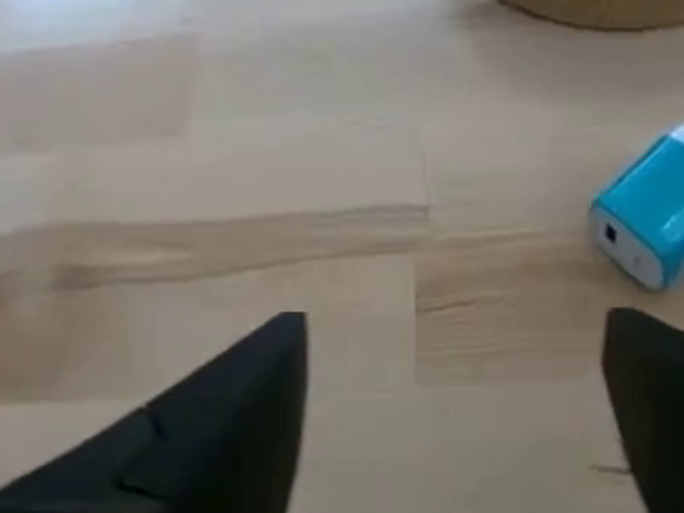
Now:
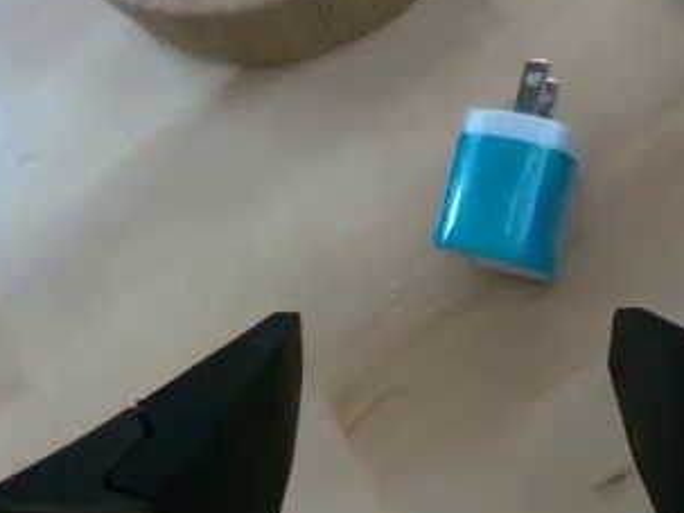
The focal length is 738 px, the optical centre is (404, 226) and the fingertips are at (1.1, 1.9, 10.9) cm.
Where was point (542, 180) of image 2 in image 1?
out of view
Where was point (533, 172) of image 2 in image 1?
out of view
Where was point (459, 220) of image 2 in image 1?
[628, 194]
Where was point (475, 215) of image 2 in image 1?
[643, 197]
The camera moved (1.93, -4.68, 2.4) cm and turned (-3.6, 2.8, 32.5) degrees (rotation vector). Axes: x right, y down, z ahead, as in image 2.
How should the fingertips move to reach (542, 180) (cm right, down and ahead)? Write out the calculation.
In image 1: out of view, so can't triangulate
Estimated depth: about 17.1 cm
Right of the camera = (x - centre x) * depth / focal length = (542 - 404) * 17.1 / 738 = 3.2 cm
Down from the camera = (y - centre y) * depth / focal length = (180 - 226) * 17.1 / 738 = -1.1 cm
Offset = (right, down, depth) - fingertips = (3.2, -1.1, 17.1) - (1.1, 1.9, 10.9) = (2.1, -3.0, 6.2) cm
Is that point where the fingertips would close? no
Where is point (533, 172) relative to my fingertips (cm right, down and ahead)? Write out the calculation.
In image 1: out of view, so can't triangulate
Estimated depth: about 17.1 cm
Right of the camera = (x - centre x) * depth / focal length = (533 - 404) * 17.1 / 738 = 3.0 cm
Down from the camera = (y - centre y) * depth / focal length = (172 - 226) * 17.1 / 738 = -1.3 cm
Offset = (right, down, depth) - fingertips = (3.0, -1.3, 17.1) - (1.1, 1.9, 10.9) = (1.9, -3.2, 6.2) cm
Is that point where the fingertips would close? no
